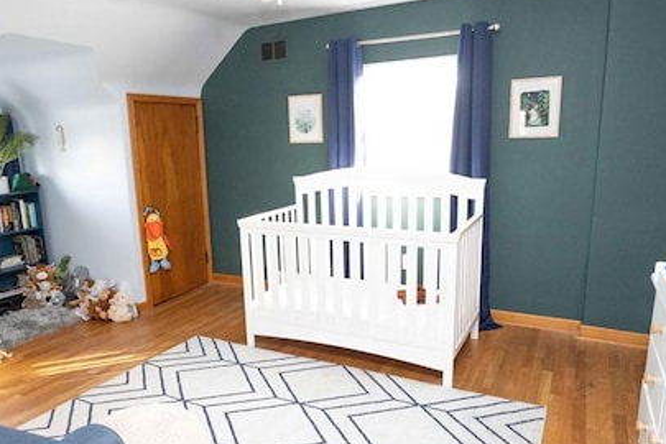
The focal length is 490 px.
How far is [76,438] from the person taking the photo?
1299 mm

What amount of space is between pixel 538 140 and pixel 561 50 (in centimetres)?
58

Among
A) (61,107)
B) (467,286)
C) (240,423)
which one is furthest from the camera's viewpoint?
(61,107)

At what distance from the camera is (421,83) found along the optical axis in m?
3.76

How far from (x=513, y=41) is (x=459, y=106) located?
531 mm

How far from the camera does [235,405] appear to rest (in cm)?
256

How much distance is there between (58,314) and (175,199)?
1.38 m

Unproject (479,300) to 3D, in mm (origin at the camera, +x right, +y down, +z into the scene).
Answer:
(1031, 558, 3474)

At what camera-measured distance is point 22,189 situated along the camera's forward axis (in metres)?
4.28

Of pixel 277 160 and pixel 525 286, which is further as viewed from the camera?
pixel 277 160

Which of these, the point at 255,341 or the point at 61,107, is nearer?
the point at 255,341

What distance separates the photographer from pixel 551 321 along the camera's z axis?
3.55 m

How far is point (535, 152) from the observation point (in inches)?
136

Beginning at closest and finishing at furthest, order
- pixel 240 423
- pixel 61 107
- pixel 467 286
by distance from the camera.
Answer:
1. pixel 240 423
2. pixel 467 286
3. pixel 61 107

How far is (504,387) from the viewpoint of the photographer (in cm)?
276

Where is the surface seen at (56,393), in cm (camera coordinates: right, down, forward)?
(-160, 99, 271)

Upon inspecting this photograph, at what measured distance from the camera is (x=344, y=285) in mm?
3051

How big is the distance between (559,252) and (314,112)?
2.17 m

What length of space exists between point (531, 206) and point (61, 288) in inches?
156

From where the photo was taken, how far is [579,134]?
332 cm

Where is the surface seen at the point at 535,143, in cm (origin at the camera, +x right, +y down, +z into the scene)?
(138, -53, 344)

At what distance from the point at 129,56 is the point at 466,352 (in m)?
3.22
